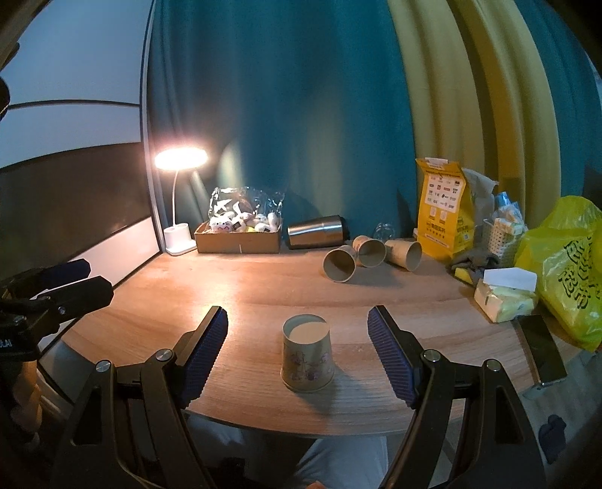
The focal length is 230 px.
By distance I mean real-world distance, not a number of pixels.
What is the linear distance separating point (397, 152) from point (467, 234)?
322 millimetres

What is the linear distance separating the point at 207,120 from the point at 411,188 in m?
0.679

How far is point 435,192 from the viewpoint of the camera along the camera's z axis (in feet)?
1.678

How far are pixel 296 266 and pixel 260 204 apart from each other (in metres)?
0.244

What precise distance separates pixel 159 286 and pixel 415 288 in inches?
23.27

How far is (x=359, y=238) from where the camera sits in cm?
58.8

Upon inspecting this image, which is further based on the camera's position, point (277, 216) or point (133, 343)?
point (277, 216)

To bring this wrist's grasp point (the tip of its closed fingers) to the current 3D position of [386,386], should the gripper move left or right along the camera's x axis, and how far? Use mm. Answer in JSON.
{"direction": "right", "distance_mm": 112}

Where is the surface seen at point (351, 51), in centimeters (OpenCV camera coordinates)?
(16.1, -57.9, 49.1)

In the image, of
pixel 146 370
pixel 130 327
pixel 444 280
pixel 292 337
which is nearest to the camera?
pixel 146 370

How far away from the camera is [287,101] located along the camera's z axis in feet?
1.909

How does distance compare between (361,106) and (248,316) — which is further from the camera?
(361,106)

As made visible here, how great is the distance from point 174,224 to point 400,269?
698 millimetres

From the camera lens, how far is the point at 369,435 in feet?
0.603

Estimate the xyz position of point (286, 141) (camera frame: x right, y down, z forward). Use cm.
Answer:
(-3.3, -31.2, 63.8)

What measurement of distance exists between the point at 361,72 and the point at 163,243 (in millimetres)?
827

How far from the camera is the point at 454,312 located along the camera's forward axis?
0.347m

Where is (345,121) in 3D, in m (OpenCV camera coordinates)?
(0.140, -0.366, 0.594)

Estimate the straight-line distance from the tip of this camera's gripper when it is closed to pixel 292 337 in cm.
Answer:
12.9

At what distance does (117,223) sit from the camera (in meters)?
0.488

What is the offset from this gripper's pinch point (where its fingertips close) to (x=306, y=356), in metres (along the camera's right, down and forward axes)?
(0.009, 0.082, 0.104)

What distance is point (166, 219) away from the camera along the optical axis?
0.697 meters

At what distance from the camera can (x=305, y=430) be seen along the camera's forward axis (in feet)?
0.648

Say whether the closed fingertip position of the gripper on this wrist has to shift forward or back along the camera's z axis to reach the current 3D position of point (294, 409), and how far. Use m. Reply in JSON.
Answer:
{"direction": "forward", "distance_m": 0.097}

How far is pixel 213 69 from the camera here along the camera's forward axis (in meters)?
0.533

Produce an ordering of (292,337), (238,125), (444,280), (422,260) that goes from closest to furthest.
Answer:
(292,337), (444,280), (422,260), (238,125)

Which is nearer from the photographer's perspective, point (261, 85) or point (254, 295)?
point (254, 295)
